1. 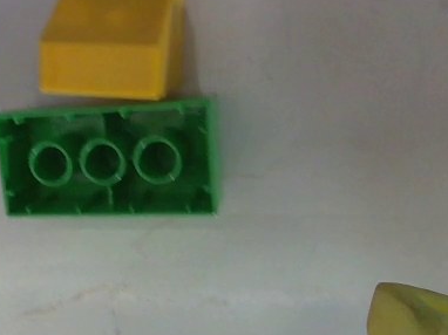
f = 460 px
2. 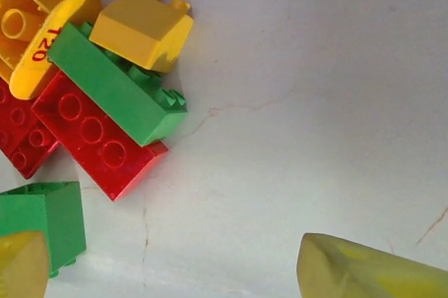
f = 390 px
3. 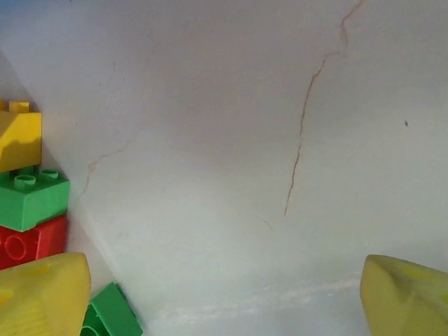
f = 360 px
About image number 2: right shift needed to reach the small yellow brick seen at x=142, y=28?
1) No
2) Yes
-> 1
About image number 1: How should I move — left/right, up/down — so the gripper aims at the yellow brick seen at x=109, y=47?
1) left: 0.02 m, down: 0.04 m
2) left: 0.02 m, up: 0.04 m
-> 2
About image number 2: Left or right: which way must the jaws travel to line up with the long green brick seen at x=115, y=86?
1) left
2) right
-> 1
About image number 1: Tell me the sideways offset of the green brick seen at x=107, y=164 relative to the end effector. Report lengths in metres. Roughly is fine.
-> left: 0.02 m
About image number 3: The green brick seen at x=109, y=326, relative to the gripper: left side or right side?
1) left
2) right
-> 1
